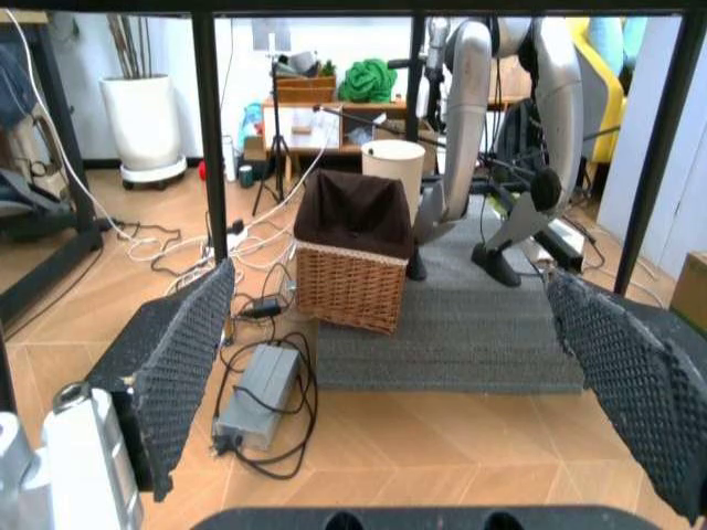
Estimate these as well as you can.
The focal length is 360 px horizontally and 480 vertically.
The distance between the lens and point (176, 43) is 7.6 ft.
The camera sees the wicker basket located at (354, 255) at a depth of 3.1 ft.
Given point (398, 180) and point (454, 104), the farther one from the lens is point (398, 180).
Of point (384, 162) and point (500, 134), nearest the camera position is point (384, 162).
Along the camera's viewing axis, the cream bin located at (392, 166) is 4.3 ft out.
